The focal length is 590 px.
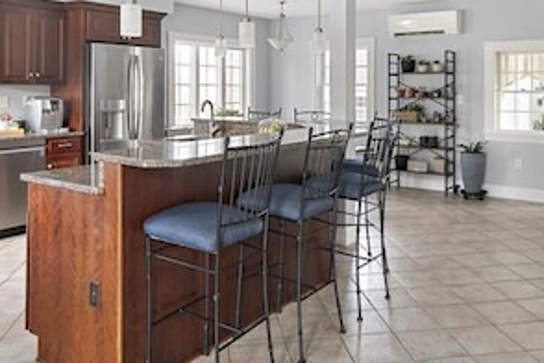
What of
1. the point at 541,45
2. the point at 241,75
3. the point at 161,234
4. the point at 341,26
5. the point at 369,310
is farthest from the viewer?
the point at 241,75

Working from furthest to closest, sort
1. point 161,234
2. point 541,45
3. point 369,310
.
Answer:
point 541,45 > point 369,310 > point 161,234

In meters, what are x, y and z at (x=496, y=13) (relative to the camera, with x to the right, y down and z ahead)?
(2.79, -2.08, 7.04)

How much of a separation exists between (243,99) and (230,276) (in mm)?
5635

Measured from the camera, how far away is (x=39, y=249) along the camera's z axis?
2872mm

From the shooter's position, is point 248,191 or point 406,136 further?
point 406,136

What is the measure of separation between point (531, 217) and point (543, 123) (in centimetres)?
142

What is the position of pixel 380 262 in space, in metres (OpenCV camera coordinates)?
(0.84, 0.61, 4.54)

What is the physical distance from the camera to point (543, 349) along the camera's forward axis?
301 centimetres

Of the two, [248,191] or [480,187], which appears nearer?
[248,191]

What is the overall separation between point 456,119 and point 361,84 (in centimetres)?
145

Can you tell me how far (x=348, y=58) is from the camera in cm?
499

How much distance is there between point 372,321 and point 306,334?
42 centimetres

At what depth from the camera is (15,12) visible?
5432mm

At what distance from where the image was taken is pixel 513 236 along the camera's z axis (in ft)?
17.5

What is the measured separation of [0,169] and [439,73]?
5.23 meters

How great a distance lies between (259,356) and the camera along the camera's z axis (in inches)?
118

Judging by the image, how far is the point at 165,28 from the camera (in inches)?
288

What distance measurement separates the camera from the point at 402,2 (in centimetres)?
754

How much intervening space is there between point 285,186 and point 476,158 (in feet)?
15.0

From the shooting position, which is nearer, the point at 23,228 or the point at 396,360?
the point at 396,360

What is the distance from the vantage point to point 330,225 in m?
3.87

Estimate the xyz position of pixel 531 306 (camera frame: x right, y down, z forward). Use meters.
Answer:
(1.60, 0.76, 3.60)
